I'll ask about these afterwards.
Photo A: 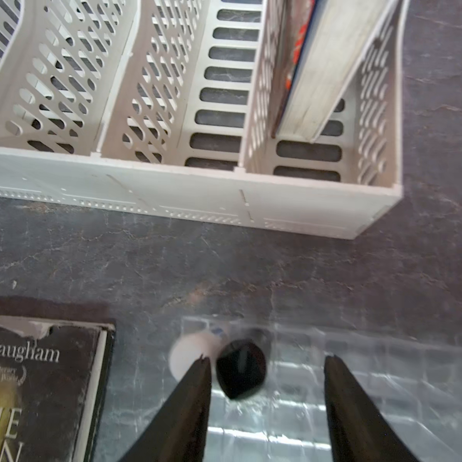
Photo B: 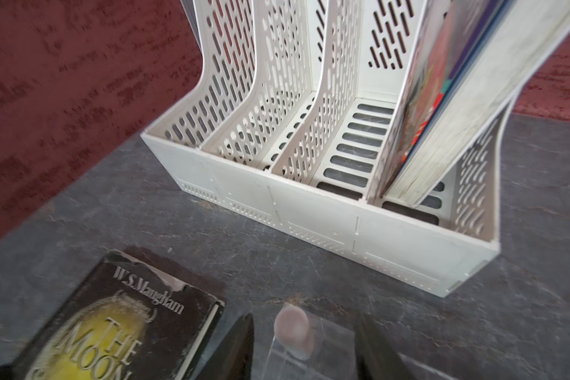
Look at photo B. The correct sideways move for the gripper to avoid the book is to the right.
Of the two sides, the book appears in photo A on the right.
